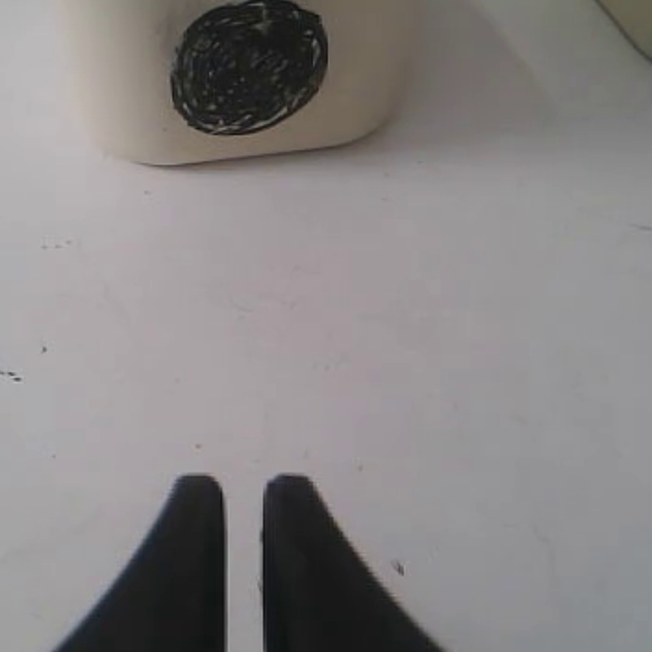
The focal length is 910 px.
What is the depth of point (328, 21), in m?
0.368
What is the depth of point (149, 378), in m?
0.317
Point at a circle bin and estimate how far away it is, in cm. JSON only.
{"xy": [239, 25], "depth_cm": 36.0}
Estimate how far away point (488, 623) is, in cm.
24.8
